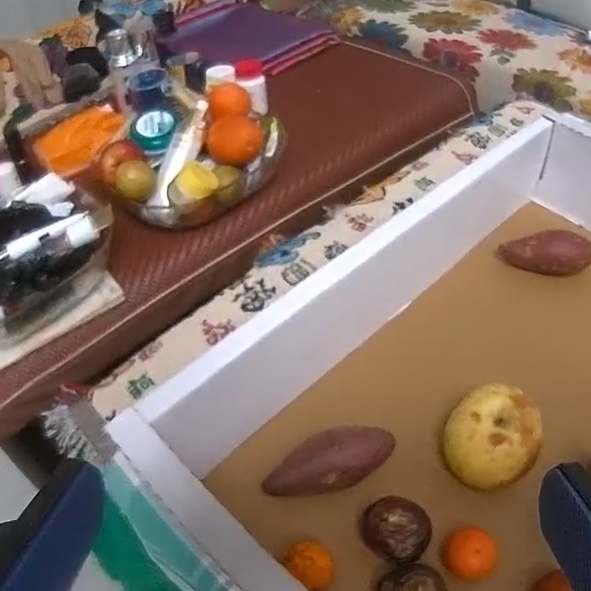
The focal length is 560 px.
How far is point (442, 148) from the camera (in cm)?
62.3
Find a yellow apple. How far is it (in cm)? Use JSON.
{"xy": [492, 438], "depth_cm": 31.7}
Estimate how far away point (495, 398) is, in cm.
33.4
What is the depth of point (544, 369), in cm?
40.8
